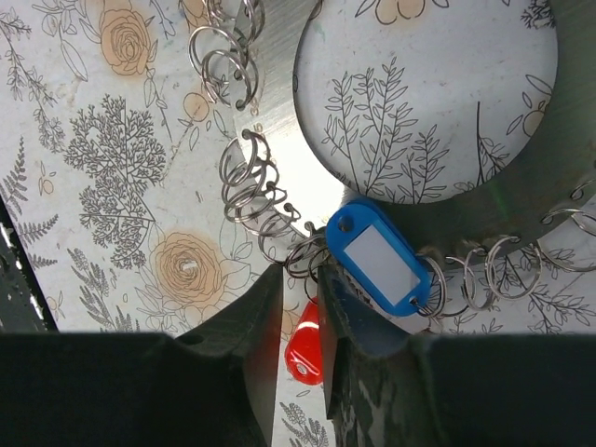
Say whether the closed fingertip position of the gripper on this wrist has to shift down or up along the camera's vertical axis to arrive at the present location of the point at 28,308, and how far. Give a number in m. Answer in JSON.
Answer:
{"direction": "down", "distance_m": 0.032}

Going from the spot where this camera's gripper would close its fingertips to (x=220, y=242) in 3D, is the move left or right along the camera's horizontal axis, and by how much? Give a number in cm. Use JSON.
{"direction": "left", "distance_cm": 3.7}

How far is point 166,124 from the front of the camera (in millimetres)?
161

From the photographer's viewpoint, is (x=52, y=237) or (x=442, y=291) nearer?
(x=442, y=291)

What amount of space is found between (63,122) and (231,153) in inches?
3.64

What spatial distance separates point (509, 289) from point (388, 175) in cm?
6.3

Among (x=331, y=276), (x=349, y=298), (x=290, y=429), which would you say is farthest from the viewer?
(x=290, y=429)

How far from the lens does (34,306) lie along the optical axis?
221 mm

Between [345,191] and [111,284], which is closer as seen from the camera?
[345,191]

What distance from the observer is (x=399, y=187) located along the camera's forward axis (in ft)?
0.46

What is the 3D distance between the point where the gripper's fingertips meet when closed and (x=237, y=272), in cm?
3.6

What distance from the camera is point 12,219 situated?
20.7cm

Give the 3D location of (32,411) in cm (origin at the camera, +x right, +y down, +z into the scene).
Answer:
(-2.3, 1.5, 3.0)

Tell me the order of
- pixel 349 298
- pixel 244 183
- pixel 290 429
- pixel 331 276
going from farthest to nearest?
pixel 290 429 > pixel 244 183 > pixel 331 276 > pixel 349 298

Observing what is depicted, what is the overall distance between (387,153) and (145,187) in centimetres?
11.3

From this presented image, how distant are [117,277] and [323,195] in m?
0.12

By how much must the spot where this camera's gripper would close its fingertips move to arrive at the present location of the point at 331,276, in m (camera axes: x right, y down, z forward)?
(0.011, -0.002, -0.023)

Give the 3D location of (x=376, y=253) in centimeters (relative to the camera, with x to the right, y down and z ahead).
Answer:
(2.8, 1.0, 13.5)

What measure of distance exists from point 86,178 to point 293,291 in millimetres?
120

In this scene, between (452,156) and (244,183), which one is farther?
(244,183)

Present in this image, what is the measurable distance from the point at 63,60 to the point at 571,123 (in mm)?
210

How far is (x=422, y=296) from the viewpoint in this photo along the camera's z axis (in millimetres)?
136

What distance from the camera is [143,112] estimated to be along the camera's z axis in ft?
0.54

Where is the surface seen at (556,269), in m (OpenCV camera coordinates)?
(0.092, 0.015, 0.130)

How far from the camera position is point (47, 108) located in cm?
17.9

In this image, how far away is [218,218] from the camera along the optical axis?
0.17 meters

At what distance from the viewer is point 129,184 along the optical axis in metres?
0.18
